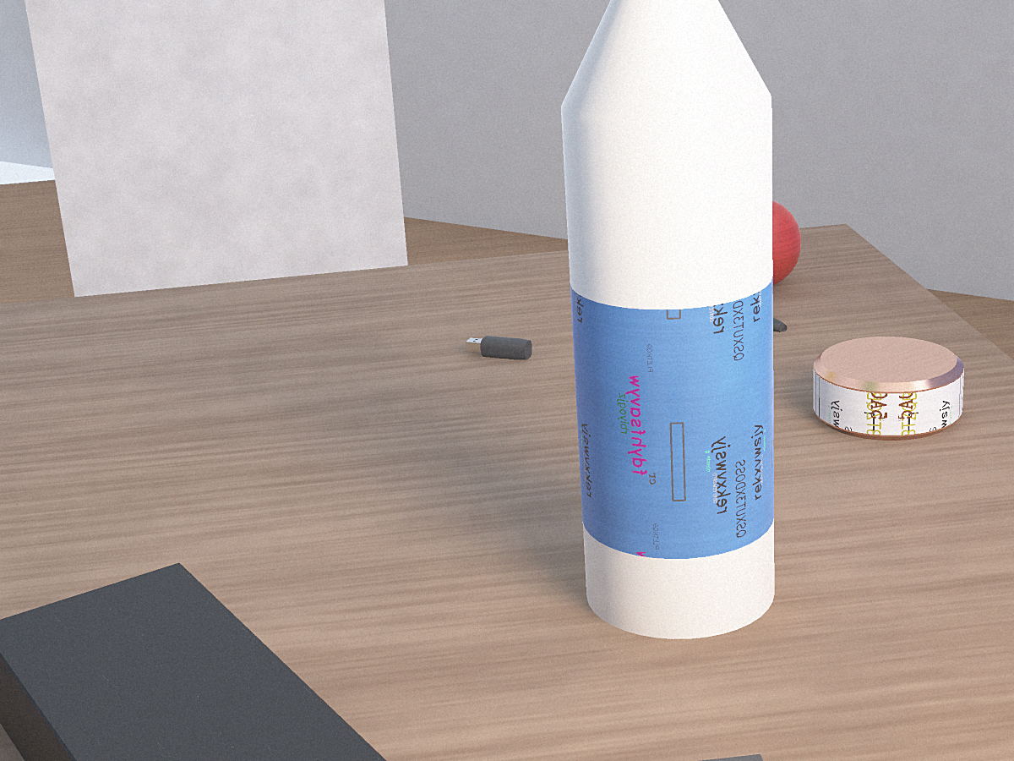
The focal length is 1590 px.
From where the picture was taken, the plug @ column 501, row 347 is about 1060 mm away.
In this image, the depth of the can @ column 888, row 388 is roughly 886 mm.
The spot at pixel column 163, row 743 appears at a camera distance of 574 mm.
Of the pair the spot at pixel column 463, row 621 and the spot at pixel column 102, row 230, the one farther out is the spot at pixel column 102, row 230.
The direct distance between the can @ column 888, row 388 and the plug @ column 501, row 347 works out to 279 mm.
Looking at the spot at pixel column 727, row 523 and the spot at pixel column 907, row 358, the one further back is the spot at pixel column 907, row 358.
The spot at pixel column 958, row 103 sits 3514 mm from the camera.
